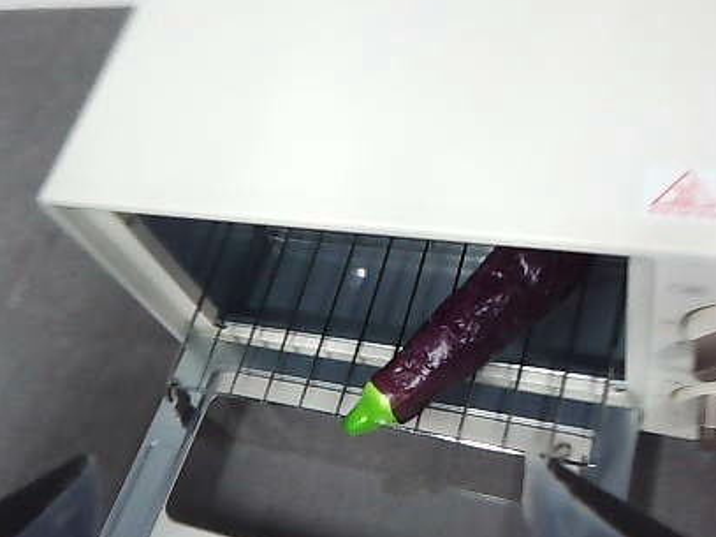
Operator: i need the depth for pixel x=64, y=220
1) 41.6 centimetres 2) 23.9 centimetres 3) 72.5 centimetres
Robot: 1
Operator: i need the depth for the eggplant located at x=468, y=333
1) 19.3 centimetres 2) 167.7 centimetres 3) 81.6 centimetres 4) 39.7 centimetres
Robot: 4
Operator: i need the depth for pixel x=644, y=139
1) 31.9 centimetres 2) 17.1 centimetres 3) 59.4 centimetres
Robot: 1
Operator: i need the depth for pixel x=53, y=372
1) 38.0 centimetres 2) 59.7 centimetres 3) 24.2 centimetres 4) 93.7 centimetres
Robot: 2
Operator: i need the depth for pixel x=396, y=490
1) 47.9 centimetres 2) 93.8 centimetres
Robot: 1
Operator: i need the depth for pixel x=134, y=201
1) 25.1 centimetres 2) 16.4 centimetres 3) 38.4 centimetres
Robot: 3
